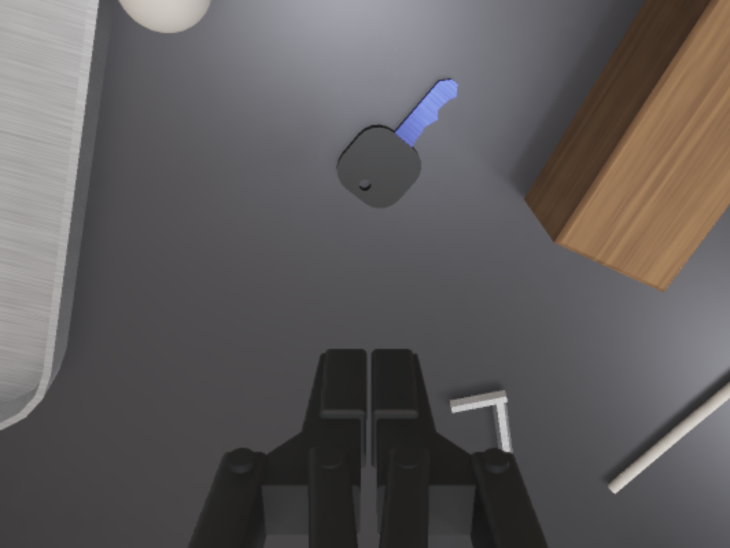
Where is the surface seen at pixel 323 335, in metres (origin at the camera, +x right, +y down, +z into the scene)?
(-0.016, 0.023, 0.267)

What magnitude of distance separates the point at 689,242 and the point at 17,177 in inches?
8.42

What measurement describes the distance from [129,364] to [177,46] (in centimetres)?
12.1

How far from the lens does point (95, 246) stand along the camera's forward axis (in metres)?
0.25

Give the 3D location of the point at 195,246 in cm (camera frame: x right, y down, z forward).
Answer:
(-6.0, -1.0, 24.8)

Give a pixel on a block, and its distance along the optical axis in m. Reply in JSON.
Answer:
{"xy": [679, 120], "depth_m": 0.195}

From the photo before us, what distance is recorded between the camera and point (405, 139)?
0.758 feet

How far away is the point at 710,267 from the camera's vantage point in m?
0.26

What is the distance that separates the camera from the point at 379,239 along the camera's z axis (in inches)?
9.85

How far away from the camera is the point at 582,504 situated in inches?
12.41

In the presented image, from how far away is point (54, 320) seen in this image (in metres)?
0.24

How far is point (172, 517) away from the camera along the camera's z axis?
305 mm

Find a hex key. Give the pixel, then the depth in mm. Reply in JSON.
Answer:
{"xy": [498, 409], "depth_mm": 282}

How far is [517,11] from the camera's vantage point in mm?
217
